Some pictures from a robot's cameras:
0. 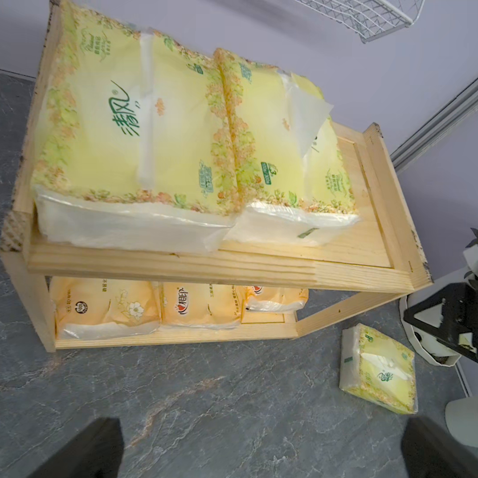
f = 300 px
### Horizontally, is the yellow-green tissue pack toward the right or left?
right

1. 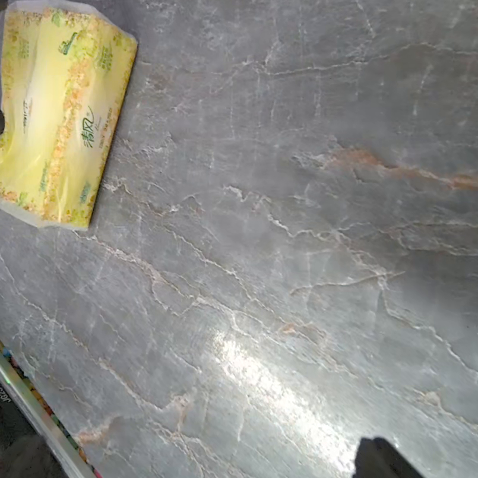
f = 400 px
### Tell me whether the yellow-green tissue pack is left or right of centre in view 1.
left

